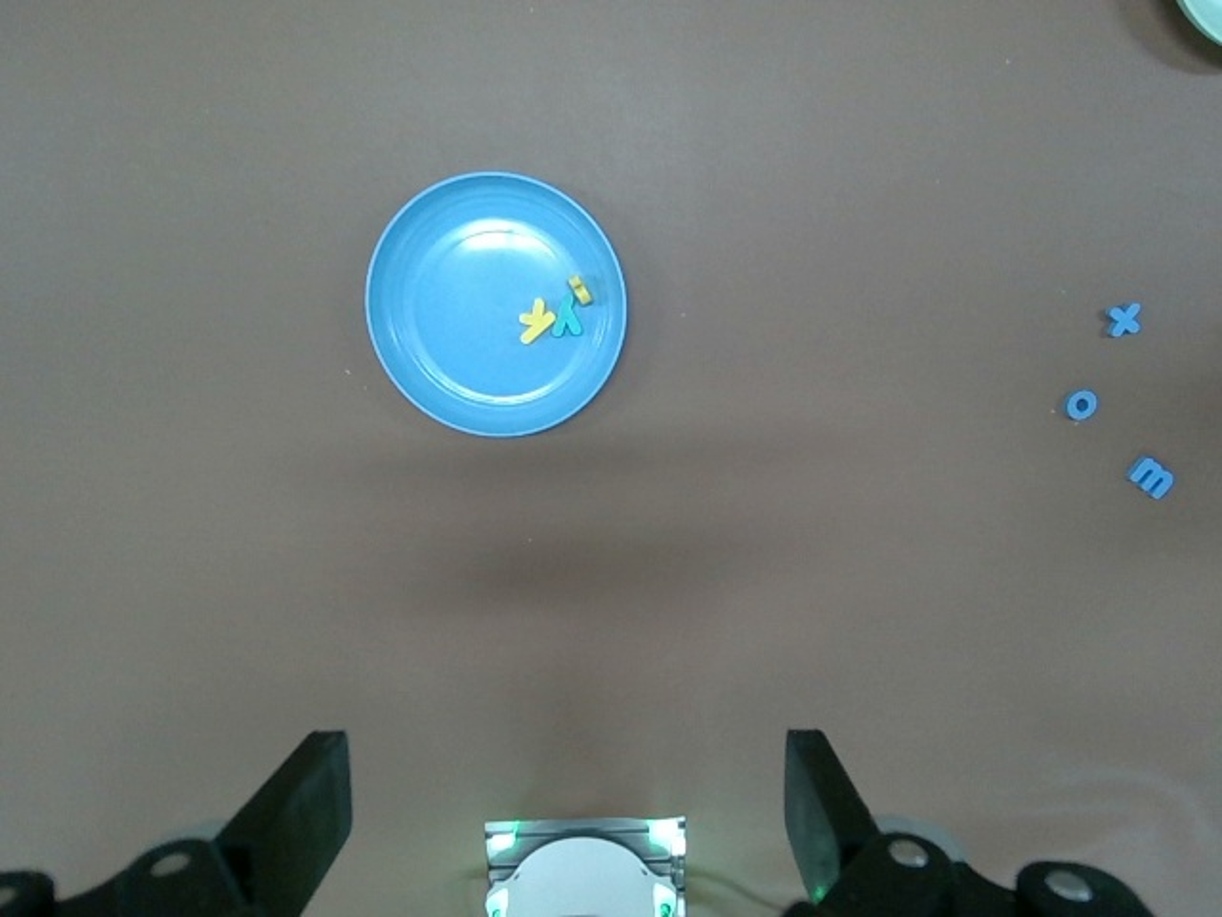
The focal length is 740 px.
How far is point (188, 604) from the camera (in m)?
0.643
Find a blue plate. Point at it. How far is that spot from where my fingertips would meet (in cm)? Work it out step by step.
Where the fingertips would meet: pixel (570, 747), depth ≈ 16.4 cm
Blue plate: pixel (485, 243), depth ≈ 56.8 cm
Forward = object depth − fingertip depth = 56.8 − 16.4 = 40.4 cm
Right of the fingertips ≈ -9.0 cm
Down from the fingertips ≈ -23.4 cm
Straight-line distance = √(forward² + right² + down²) = √(40.4² + (-9.0)² + (-23.4)²) = 47.5 cm
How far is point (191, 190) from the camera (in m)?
0.556
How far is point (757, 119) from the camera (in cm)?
55.7
